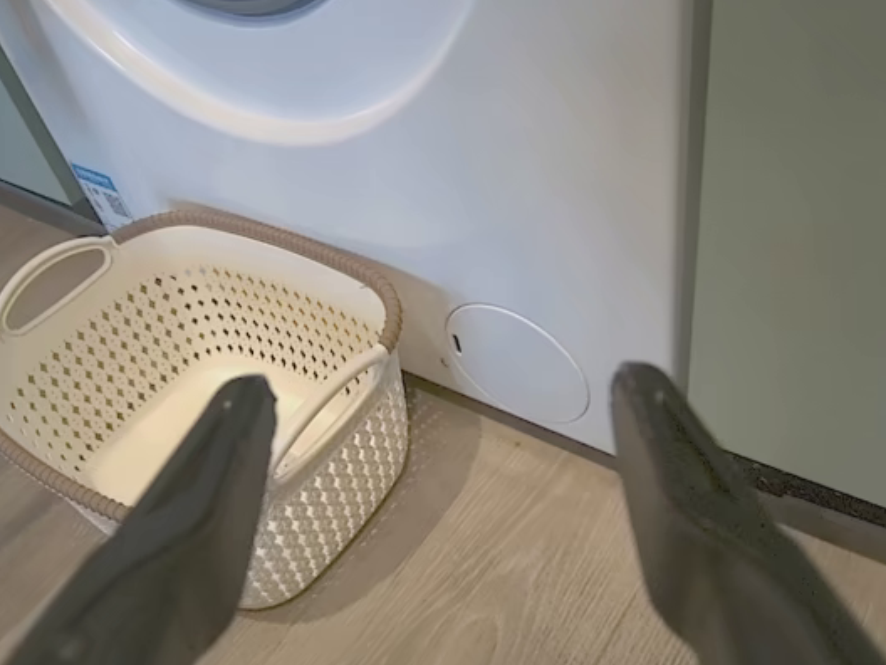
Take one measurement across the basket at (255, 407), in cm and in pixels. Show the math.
Real size ≈ 30.8 cm
Endpoints: (16, 274), (391, 483)
Size in the image = √((391 − 16)² + (483 − 274)²) = 429 px
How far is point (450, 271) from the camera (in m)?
0.51
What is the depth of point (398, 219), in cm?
50.6
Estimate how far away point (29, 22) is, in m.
0.61
